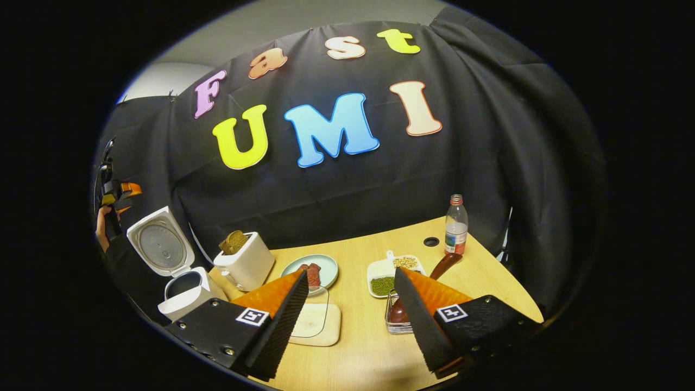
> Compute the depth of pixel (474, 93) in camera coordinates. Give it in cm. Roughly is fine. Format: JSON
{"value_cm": 50}
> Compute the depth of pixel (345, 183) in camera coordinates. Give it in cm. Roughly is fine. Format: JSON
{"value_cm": 70}
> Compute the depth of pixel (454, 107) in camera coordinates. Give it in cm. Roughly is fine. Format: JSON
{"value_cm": 57}
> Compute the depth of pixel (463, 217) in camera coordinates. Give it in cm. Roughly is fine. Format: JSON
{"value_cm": 35}
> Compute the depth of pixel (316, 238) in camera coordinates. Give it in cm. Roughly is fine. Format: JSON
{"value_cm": 77}
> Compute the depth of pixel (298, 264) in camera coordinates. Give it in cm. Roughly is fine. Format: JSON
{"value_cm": 55}
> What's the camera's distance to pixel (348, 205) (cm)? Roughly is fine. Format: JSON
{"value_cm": 72}
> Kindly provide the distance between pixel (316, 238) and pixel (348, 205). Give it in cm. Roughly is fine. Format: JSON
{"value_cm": 23}
